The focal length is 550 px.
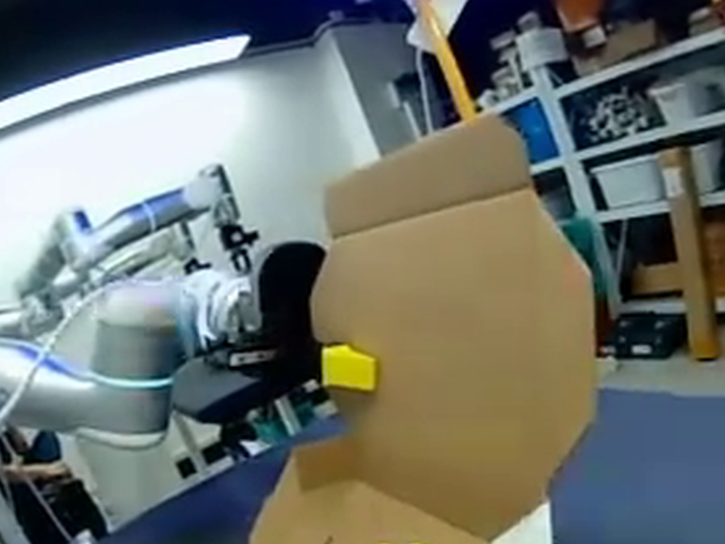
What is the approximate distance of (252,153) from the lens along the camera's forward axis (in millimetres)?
3533

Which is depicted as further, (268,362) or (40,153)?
(40,153)

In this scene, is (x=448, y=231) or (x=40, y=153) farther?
(x=40, y=153)

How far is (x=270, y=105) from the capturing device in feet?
11.930

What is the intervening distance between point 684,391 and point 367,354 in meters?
2.061

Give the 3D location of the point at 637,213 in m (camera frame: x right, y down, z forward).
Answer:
(1.380, -0.329, 2.526)

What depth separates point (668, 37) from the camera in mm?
2065

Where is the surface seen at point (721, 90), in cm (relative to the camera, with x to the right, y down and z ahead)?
(170.0, -94.1, 214.3)

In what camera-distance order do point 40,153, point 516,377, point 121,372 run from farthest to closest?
point 40,153
point 121,372
point 516,377

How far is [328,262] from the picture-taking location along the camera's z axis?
0.398 metres

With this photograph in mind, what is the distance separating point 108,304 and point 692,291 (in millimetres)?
2371

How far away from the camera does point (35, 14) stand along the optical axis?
9.094ft

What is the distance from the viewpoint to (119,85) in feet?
9.793

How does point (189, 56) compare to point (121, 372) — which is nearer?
point (121, 372)

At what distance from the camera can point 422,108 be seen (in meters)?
3.764

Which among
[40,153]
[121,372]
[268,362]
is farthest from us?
[40,153]

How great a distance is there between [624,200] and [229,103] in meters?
2.522

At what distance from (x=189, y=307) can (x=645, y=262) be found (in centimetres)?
286.9

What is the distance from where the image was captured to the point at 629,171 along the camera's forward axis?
252.6cm

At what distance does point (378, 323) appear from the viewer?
34.4cm

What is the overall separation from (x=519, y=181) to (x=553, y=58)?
2.816 m

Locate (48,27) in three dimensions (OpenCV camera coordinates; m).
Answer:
(-2.052, -1.662, 2.918)

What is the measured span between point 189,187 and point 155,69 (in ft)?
6.640
